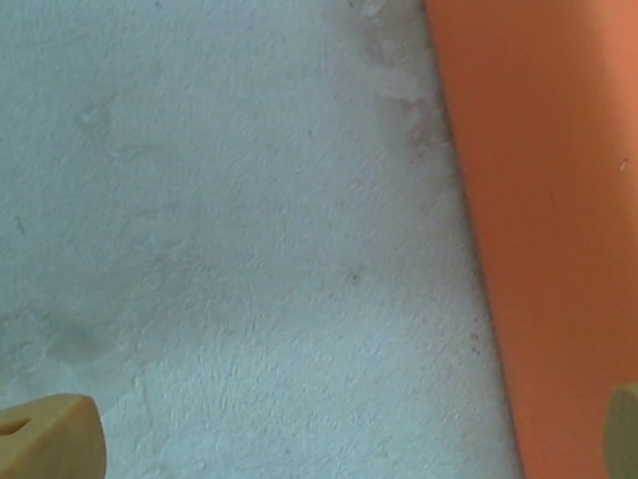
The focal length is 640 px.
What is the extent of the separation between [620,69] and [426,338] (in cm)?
9.2

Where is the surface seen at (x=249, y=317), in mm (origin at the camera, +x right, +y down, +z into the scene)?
(-18, 20, 170)

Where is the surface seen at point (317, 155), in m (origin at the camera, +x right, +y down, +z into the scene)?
(0.000, -0.024, 0.179)

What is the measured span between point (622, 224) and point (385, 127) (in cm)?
7.8

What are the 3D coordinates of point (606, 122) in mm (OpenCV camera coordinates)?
(60, -24, 128)

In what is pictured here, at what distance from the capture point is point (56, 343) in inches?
6.17

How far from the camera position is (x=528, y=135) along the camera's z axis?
0.153m

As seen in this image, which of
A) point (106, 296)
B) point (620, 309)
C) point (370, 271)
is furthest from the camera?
point (370, 271)

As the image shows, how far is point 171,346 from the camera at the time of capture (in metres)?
0.164

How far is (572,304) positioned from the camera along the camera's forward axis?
150 mm

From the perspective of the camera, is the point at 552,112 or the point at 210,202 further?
the point at 210,202

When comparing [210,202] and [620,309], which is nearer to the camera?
[620,309]

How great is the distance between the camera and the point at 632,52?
126mm

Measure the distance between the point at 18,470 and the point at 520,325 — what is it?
131mm

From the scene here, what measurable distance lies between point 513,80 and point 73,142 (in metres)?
0.112

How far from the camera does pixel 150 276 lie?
164 mm

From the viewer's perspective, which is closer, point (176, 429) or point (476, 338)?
point (176, 429)

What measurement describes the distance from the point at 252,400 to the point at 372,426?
0.113 feet

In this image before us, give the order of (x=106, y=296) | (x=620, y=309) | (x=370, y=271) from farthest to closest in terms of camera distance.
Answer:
(x=370, y=271) → (x=106, y=296) → (x=620, y=309)

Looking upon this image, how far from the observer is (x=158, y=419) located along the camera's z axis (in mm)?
162

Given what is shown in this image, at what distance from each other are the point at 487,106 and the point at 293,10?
6.3 cm

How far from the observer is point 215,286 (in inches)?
6.62

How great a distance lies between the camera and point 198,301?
0.548 feet
